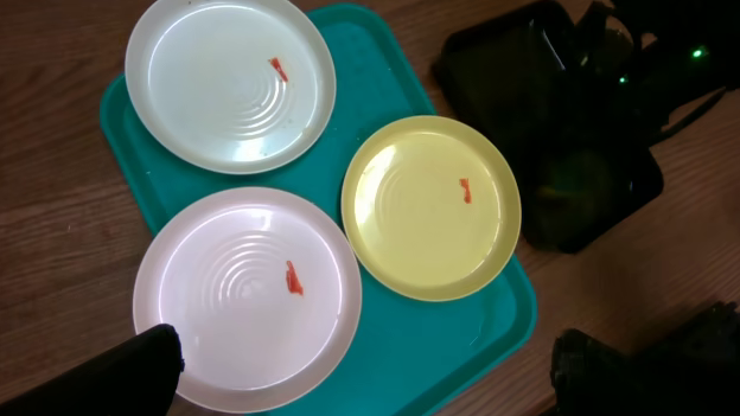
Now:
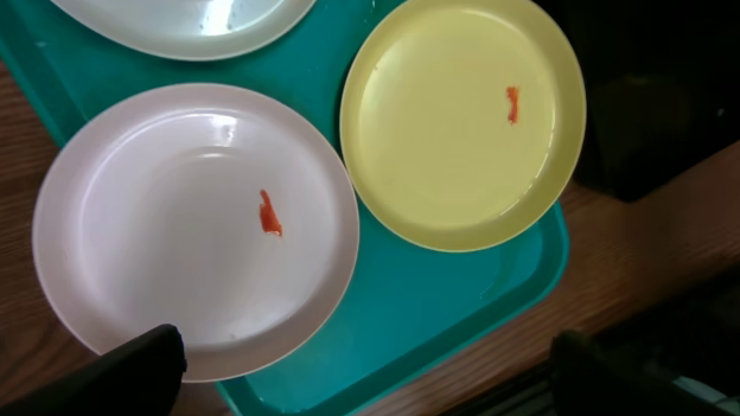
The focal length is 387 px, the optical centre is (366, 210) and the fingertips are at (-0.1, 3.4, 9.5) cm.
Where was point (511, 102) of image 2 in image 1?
[464, 189]
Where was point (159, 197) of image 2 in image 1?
[215, 268]
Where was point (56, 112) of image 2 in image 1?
[153, 213]
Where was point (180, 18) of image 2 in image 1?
[235, 150]
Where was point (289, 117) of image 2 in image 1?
[306, 207]
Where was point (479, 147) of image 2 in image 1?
[446, 222]
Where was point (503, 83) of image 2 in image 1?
[456, 176]
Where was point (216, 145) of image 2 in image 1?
[255, 229]
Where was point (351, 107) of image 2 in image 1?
[349, 201]
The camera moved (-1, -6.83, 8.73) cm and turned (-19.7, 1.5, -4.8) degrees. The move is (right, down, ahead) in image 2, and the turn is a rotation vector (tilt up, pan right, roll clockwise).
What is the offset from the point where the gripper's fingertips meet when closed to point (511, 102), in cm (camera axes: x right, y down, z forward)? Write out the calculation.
Same point in image 1: (464, 189)
Lens distortion: small
Corrected for the turn = (464, 189) rotated by (19.7, -1.5, 4.8) degrees = (468, 57)
Shift in y = 57 − 102 = -45 px
Pixels from centre = 57 − 210 = -153 px
Depth = (focal length × move down − pixels from centre × move ahead) / shift = (387 × (-6.83) − (-153) × 8.73) / (-45) = (-2643.21 − (-1335.69)) / (-45) = -1307.52 / (-45) = 29.1 cm
Right of the camera = (x − centre x) × depth / focal length = (511 − 366) × 29.1 / 387 = 10.9 cm
Down from the camera = (y − centre y) × depth / focal length = (102 − 210) × 29.1 / 387 = -8.1 cm
Offset = (right, down, depth) − fingertips = (10.9, -8.1, 29.1) − (-0.1, 3.4, 9.5) = (11.0, -11.5, 19.6) cm
Between the fingers? no
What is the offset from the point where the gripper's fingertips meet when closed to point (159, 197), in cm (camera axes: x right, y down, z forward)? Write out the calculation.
Same point in image 1: (215, 268)
Lens distortion: small
Corrected for the turn = (215, 268) rotated by (19.7, -1.5, 4.8) degrees = (202, 120)
Shift in y = 120 − 197 = -77 px
Pixels from centre = 120 − 210 = -90 px
Depth = (focal length × move down − pixels from centre × move ahead) / shift = (387 × (-6.83) − (-90) × 8.73) / (-77) = (-2643.21 − (-785.7)) / (-77) = -1857.51 / (-77) = 24.1 cm
Right of the camera = (x − centre x) × depth / focal length = (159 − 366) × 24.1 / 387 = -12.9 cm
Down from the camera = (y − centre y) × depth / focal length = (197 − 210) × 24.1 / 387 = -0.8 cm
Offset = (right, down, depth) − fingertips = (-12.9, -0.8, 24.1) − (-0.1, 3.4, 9.5) = (-12.8, -4.2, 14.6) cm
Between the fingers? no
